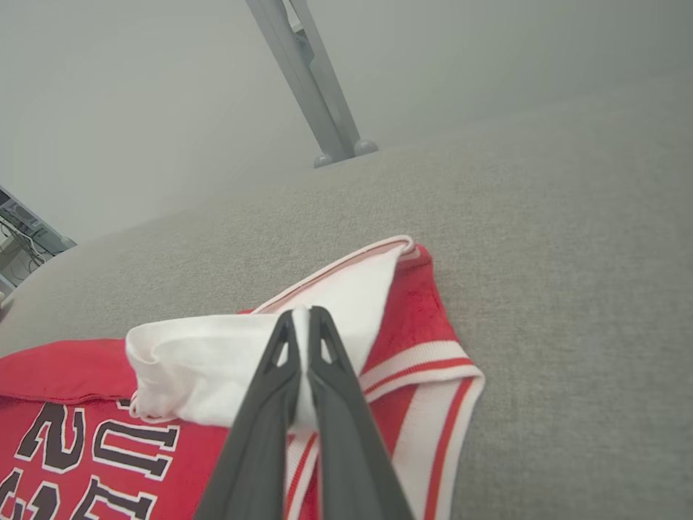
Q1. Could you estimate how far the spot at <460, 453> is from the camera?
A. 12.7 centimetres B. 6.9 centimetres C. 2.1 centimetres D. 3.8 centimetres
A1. A.

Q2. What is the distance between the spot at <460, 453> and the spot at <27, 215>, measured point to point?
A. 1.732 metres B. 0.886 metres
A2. A.

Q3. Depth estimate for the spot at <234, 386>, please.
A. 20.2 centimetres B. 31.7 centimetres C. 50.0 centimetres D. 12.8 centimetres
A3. D.

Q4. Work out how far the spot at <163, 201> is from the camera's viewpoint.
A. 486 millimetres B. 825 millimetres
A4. B.

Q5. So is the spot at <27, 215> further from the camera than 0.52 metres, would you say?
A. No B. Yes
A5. B.

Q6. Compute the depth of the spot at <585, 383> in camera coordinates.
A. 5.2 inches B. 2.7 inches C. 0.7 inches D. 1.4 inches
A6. A.

